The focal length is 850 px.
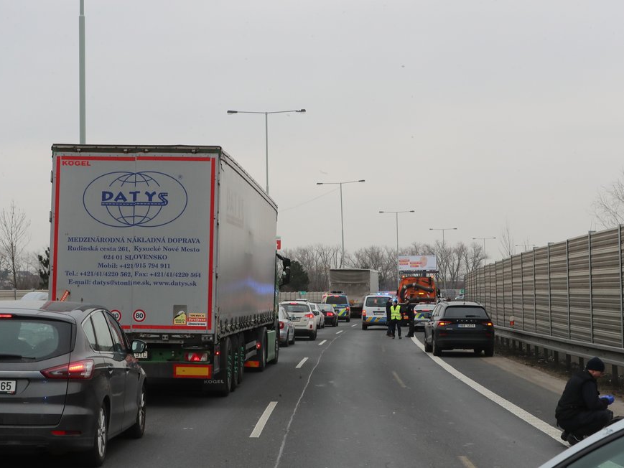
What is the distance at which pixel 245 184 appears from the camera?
15588 mm

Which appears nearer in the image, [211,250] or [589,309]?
[211,250]

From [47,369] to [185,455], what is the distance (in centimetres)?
198

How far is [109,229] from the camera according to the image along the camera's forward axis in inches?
519

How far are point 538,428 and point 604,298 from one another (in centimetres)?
624

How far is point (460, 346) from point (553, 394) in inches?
380

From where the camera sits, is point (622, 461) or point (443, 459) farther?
point (443, 459)

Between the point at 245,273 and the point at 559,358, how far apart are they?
30.7ft

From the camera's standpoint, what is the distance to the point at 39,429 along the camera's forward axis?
749 cm

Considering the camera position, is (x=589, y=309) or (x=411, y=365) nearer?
(x=589, y=309)

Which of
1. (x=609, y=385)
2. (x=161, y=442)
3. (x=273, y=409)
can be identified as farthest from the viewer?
(x=609, y=385)

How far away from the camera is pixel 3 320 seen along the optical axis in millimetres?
7862

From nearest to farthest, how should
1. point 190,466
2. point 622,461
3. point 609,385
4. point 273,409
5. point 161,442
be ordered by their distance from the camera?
point 622,461 → point 190,466 → point 161,442 → point 273,409 → point 609,385

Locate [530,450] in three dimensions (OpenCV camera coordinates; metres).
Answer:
(2.37, 2.35, 9.18)

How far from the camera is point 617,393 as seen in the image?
14.6 m

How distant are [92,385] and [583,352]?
11704 millimetres

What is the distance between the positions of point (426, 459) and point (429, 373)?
10.5 metres

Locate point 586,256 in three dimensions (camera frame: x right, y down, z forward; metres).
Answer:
(5.68, 0.47, 17.56)

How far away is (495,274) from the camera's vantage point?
31.9 m

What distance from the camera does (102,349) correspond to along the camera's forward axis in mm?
8646

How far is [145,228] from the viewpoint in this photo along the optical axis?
43.2 feet

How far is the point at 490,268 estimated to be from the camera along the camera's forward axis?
33252 millimetres

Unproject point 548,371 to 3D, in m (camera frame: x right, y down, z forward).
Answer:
(5.44, 3.16, 19.46)
